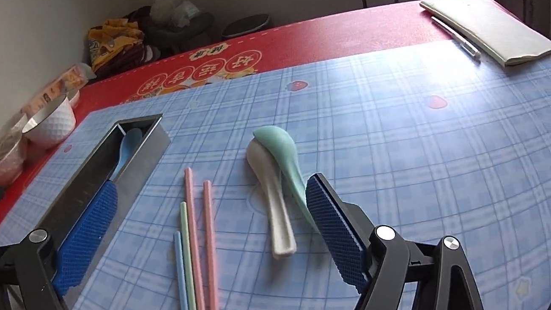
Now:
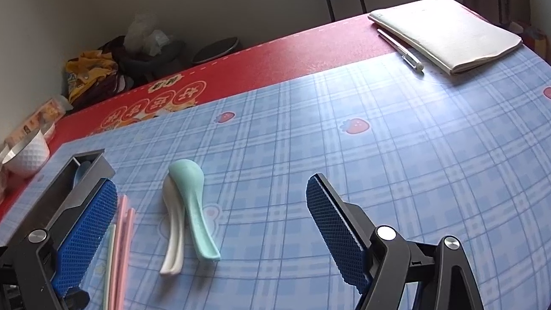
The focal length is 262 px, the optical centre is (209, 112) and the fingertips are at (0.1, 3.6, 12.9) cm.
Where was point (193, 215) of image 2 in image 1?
[297, 186]
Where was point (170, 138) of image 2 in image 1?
[236, 104]
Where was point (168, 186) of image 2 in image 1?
[257, 155]
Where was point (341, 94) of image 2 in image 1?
[413, 71]
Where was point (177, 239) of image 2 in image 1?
[281, 213]
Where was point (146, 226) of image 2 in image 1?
[231, 200]
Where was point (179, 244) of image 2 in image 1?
[284, 221]
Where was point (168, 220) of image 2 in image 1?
[259, 193]
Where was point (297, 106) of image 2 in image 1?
[374, 79]
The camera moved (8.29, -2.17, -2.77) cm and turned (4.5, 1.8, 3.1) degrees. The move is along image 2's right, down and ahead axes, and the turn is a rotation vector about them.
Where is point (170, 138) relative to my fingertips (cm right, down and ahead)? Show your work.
In image 1: (236, 104)
Lens distortion: small
With the camera's turn undone = (236, 104) rotated by (-4.5, -1.8, -3.1) degrees = (228, 123)
Disparity in x = 228 − 170 = 58 px
Pixels from centre = 228 − 209 = 19 px
Depth = (focal length × move right − pixels from centre × move ahead) ÷ disparity = (262 × 8.29 − 19 × (-2.77)) ÷ 58 = (2171.98 − (-52.63)) ÷ 58 = 2224.61 ÷ 58 = 38.4 cm
Right of the camera = (x − centre x) × depth ÷ focal length = (170 − 209) × 38.4 ÷ 262 = -5.7 cm
Down from the camera = (y − centre y) × depth ÷ focal length = (138 − 112) × 38.4 ÷ 262 = 3.8 cm
Offset = (right, down, depth) − fingertips = (-5.7, 3.8, 38.4) − (0.1, 3.6, 12.9) = (-5.8, 0.2, 25.5) cm
Between the fingers? no
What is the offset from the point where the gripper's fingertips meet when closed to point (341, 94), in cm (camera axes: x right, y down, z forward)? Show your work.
In image 1: (413, 71)
Lens distortion: too large to triangulate
Depth ≈ 28.5 cm
Right of the camera ≈ 15.8 cm
Down from the camera ≈ -2.2 cm
Offset = (right, down, depth) − fingertips = (15.8, -2.2, 28.5) − (0.1, 3.6, 12.9) = (15.7, -5.8, 15.6) cm
Between the fingers? no
